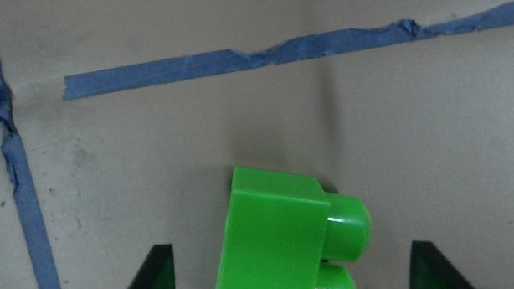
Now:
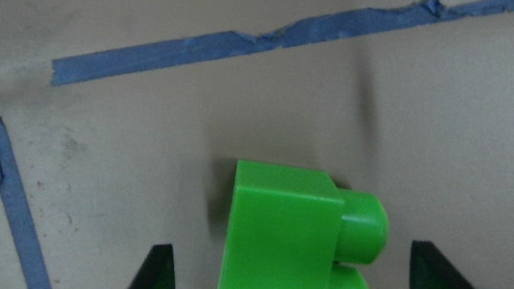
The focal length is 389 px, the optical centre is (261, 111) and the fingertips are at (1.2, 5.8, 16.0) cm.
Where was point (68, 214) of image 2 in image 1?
[77, 219]
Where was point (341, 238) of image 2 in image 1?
[327, 238]
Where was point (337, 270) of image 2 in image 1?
[325, 268]
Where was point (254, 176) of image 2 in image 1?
[249, 181]
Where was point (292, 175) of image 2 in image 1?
[284, 180]
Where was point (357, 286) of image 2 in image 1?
[344, 283]
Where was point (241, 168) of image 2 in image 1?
[237, 175]
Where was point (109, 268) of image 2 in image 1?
[115, 268]
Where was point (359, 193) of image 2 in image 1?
[344, 197]
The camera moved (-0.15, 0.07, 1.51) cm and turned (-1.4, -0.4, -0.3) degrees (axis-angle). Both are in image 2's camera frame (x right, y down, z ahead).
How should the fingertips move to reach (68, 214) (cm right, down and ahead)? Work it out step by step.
Match in image 1: (77, 219)
Lens distortion: small
With the camera's turn undone = (77, 219) rotated by (1.4, 0.4, 0.3) degrees = (81, 208)
Parallax in x = 81 - 68 = 13 px
Pixels from centre = 81 - 261 = -180 px
Depth = (focal length * move right - pixels from centre * move ahead) / parallax = (389 * (-0.15) - (-180) * 1.51) / 13 = (-58.35 - (-271.8)) / 13 = 213.45 / 13 = 16.4 cm
Right of the camera = (x - centre x) * depth / focal length = (68 - 261) * 16.4 / 389 = -8.1 cm
Down from the camera = (y - centre y) * depth / focal length = (214 - 111) * 16.4 / 389 = 4.3 cm
From the fingertips = (right, down, depth) - fingertips = (-8.1, 4.3, 16.4) - (1.2, 5.8, 16.0) = (-9.3, -1.5, 0.4) cm
Between the fingers? no
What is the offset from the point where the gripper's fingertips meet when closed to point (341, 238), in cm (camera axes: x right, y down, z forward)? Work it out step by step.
Match in image 1: (327, 238)
Lens distortion: small
With the camera's turn undone = (327, 238) rotated by (1.4, 0.4, 0.3) degrees = (329, 228)
Parallax in x = 329 - 341 = -12 px
Pixels from centre = 329 - 261 = 68 px
Depth = (focal length * move right - pixels from centre * move ahead) / parallax = (389 * (-0.15) - 68 * 1.51) / (-12) = (-58.35 - 102.68) / (-12) = -161.03 / (-12) = 13.4 cm
Right of the camera = (x - centre x) * depth / focal length = (341 - 261) * 13.4 / 389 = 2.8 cm
Down from the camera = (y - centre y) * depth / focal length = (238 - 111) * 13.4 / 389 = 4.4 cm
From the fingertips = (right, down, depth) - fingertips = (2.8, 4.4, 13.4) - (1.2, 5.8, 16.0) = (1.6, -1.4, -2.6) cm
Between the fingers? maybe
